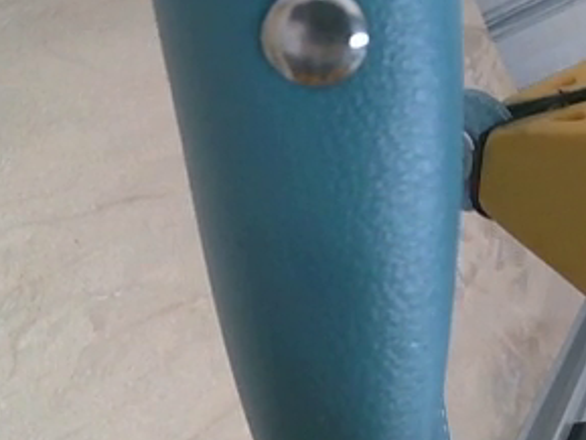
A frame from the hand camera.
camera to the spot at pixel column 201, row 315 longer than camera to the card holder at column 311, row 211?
yes
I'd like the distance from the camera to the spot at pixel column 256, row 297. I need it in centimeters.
5.8 cm
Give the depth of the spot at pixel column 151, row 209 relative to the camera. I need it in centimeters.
31.4 cm
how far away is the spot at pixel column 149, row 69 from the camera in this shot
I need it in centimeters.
33.4 cm
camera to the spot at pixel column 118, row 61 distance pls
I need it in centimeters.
32.3 cm
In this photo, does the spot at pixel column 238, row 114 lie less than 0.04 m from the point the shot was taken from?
no
